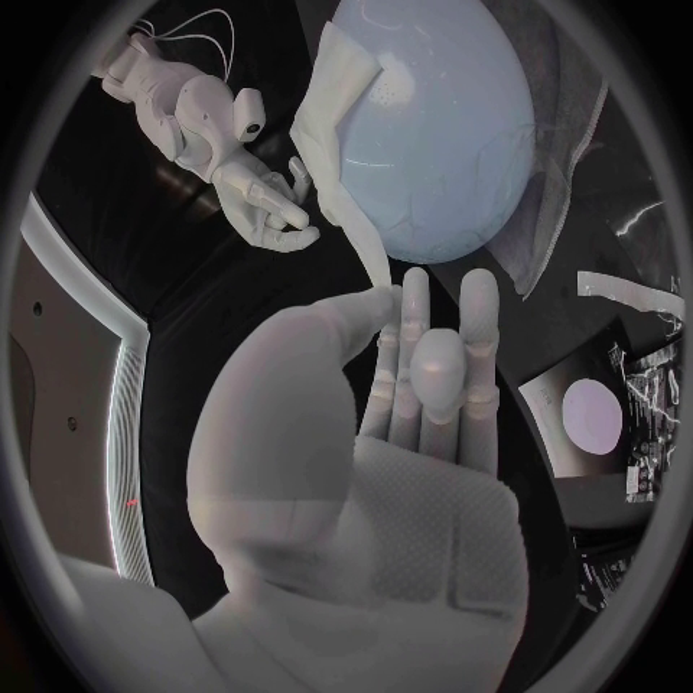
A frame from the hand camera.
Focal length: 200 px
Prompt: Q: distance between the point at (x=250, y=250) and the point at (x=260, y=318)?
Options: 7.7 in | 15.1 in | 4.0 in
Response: 15.1 in

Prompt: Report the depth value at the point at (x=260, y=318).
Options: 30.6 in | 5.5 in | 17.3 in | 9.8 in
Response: 30.6 in

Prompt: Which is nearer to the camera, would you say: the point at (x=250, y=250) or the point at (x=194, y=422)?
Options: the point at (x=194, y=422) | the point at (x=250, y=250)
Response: the point at (x=194, y=422)

